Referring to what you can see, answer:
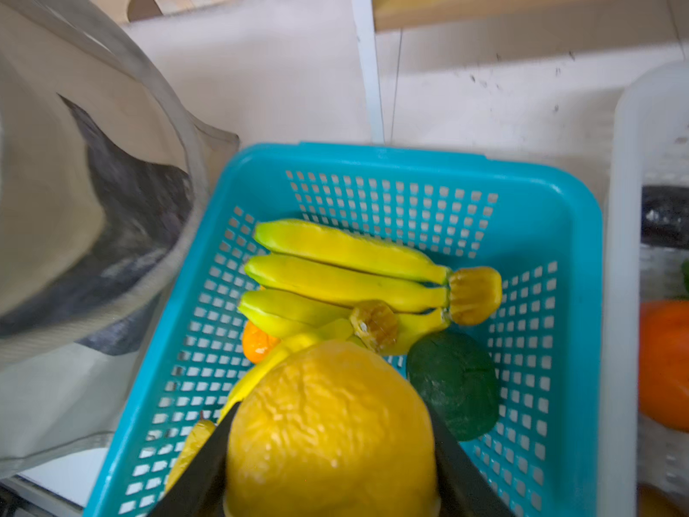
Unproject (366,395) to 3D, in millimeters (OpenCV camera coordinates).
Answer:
(5, 32, 75)

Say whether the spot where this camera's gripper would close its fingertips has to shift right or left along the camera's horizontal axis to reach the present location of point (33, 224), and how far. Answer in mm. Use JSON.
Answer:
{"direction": "left", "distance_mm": 125}

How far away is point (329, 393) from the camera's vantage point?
73mm

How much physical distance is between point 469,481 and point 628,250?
0.513 ft

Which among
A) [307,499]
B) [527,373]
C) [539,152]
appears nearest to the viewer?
[307,499]

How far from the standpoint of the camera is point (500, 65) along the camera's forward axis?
33.3 centimetres

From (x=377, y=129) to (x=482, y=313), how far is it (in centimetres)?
16.5

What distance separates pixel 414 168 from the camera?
0.661ft

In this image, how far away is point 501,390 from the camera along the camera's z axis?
20.3 centimetres

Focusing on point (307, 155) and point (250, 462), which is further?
point (307, 155)

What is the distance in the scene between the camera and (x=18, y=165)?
0.106 metres

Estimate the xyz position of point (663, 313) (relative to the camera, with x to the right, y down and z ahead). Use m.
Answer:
(0.183, 0.030, 0.176)

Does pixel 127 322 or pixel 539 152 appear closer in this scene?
pixel 127 322

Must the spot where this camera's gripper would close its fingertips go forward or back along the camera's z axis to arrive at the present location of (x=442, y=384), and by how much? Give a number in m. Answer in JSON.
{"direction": "forward", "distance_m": 0.097}

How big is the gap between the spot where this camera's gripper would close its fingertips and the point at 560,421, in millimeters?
125

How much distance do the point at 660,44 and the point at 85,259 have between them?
1.722 feet

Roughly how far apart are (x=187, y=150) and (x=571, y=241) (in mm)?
287

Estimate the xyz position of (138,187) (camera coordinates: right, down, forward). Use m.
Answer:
(-0.161, -0.052, 0.215)

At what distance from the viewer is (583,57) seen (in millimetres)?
313

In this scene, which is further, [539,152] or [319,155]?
[539,152]

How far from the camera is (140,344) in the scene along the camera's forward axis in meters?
0.250

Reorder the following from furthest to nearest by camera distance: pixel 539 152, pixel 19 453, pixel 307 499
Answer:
pixel 539 152 → pixel 19 453 → pixel 307 499

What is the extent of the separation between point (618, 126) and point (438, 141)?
16.2 cm

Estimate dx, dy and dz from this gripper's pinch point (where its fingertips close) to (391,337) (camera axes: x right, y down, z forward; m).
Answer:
(0.040, 0.008, 0.127)

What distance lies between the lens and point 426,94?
0.344 meters

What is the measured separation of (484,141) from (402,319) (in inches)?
7.95

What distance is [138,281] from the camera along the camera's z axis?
19.8 cm
